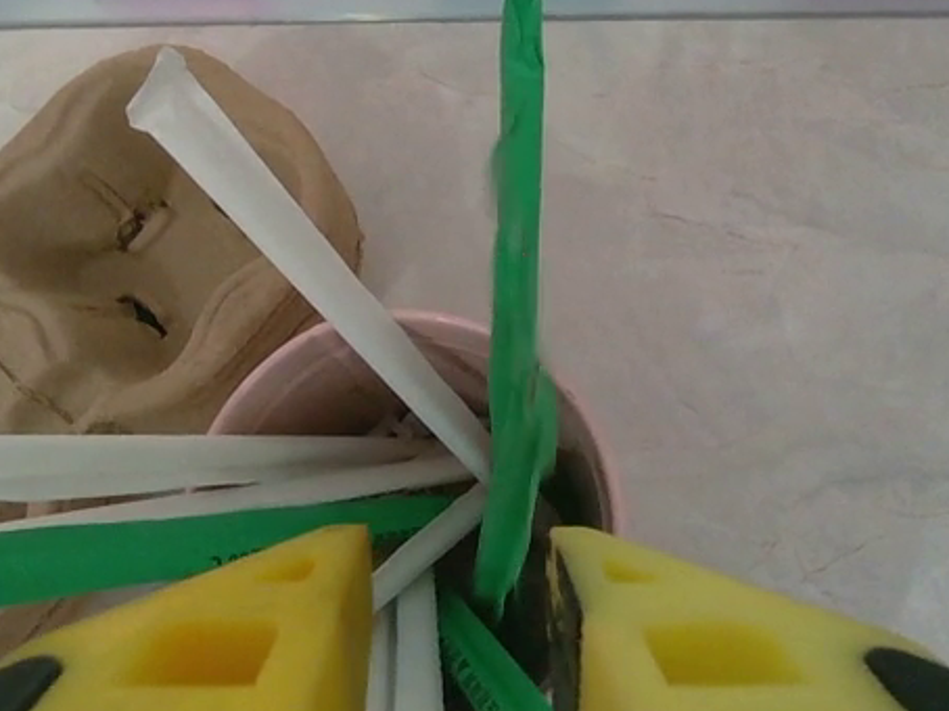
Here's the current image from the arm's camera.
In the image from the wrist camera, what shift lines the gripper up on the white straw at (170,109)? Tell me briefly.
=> Jog 0.048 m to the left and 0.034 m up.
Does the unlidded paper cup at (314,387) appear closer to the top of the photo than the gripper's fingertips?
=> Yes.
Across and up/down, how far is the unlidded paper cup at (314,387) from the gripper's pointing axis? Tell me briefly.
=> Go 0.035 m to the left and 0.046 m down.
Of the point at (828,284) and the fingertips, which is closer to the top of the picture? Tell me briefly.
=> The point at (828,284) is closer to the top edge than the fingertips.
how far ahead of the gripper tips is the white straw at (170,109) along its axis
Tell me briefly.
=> Around 0.067 m forward.
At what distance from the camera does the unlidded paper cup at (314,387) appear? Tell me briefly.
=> It's about 0.204 m away.
